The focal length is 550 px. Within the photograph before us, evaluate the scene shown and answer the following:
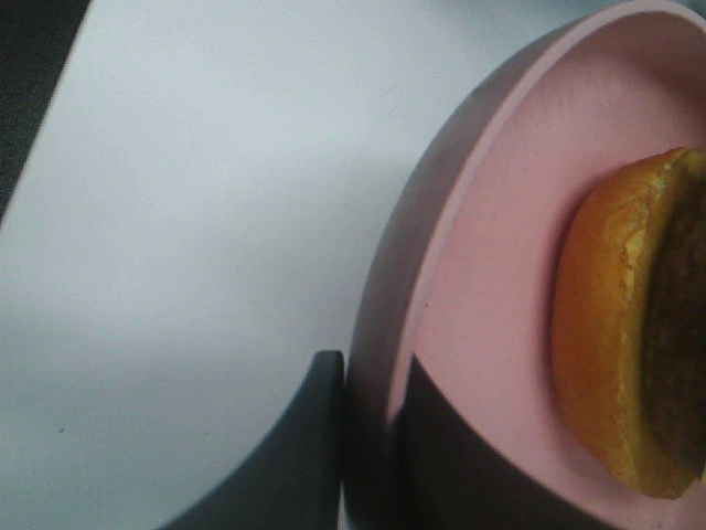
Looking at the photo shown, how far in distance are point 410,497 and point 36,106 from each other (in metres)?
0.20

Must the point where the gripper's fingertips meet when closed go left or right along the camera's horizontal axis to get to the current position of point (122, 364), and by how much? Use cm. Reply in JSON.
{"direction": "left", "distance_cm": 9.7}

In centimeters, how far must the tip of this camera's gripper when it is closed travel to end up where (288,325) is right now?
15.5

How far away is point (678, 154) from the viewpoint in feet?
0.48

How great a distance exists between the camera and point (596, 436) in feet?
0.48

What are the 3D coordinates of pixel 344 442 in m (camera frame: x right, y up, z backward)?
(-0.002, -0.035, -0.099)

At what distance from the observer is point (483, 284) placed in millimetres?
140

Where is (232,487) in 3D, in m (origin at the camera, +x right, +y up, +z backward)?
(-0.015, -0.031, -0.070)

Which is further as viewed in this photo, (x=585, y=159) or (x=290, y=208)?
(x=290, y=208)

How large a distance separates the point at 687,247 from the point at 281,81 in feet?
0.60

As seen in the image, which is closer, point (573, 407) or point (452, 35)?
point (573, 407)

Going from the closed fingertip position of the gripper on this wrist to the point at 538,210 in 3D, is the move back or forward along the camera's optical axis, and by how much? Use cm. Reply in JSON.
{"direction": "forward", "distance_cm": 2.8}

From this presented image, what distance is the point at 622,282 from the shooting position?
0.451 feet

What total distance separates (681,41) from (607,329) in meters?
0.07

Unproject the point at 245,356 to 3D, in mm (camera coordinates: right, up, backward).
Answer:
(-51, -53, -261)

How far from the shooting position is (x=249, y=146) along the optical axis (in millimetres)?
252

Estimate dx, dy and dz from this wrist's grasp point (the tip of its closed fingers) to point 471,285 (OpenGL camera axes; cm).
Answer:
(2.9, 2.1, -1.6)

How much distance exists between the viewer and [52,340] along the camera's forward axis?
0.22 metres

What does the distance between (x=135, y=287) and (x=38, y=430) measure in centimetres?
6.5

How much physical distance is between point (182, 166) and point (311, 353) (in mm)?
113

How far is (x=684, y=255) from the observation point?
13.6 centimetres

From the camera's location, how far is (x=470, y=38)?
0.32 meters

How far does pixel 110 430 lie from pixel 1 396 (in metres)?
0.04

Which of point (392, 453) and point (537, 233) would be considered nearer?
point (392, 453)

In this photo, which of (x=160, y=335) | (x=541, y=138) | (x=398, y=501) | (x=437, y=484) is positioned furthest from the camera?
(x=160, y=335)

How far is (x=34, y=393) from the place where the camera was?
216 millimetres

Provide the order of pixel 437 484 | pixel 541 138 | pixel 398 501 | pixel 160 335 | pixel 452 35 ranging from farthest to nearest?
pixel 452 35 → pixel 160 335 → pixel 541 138 → pixel 398 501 → pixel 437 484
